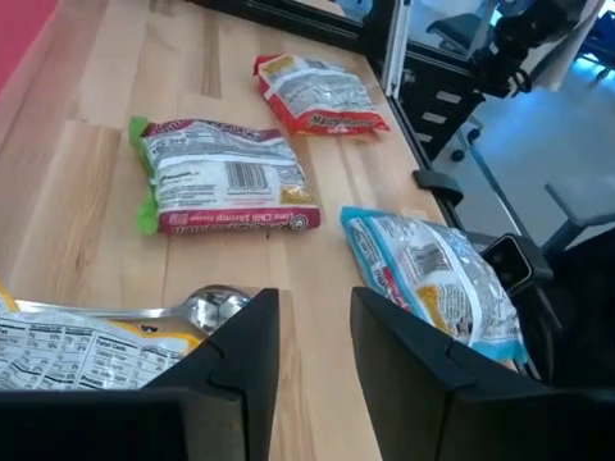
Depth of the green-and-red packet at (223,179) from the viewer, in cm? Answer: That's 29.4 centimeters.
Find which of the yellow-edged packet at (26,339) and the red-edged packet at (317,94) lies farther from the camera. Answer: The red-edged packet is farther.
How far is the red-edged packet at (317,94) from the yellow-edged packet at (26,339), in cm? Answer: ~35.2 centimeters
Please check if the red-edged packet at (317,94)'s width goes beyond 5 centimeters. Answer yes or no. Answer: yes
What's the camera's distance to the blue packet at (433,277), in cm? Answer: About 29.9 centimeters from the camera.
